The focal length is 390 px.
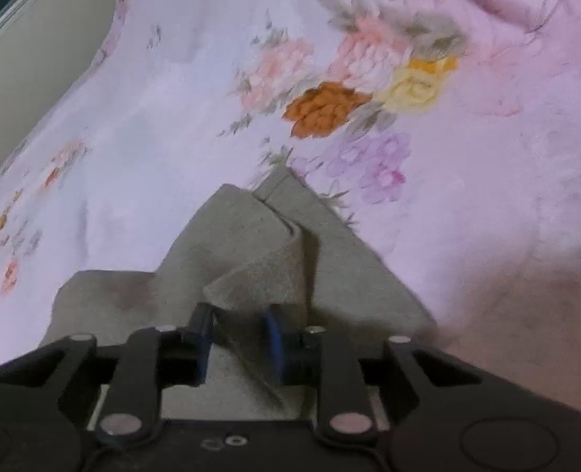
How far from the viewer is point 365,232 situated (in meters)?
0.19

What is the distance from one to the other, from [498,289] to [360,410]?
112mm

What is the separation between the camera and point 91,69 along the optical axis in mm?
959

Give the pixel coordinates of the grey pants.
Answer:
(262, 268)

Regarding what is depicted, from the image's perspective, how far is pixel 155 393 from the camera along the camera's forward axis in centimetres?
6.6

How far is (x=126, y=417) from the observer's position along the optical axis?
57mm

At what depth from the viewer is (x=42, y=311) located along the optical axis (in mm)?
312

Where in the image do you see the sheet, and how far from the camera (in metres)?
(509, 126), 0.183 metres

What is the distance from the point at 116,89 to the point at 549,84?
0.59m

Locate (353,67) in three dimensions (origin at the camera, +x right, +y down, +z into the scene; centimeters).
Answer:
(4.9, -12.2, 26.6)

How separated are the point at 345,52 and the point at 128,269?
0.23 metres

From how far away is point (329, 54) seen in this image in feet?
0.94

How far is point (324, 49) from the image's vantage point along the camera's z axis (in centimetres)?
28.9

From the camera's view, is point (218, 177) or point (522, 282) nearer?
point (522, 282)

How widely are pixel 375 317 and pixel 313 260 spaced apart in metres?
0.04

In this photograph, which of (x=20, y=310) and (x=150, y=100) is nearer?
(x=20, y=310)

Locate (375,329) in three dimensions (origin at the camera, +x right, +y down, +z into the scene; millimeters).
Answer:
(35, 38, 154)

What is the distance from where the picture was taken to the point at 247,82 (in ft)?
1.08

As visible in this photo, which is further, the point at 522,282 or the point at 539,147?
the point at 539,147
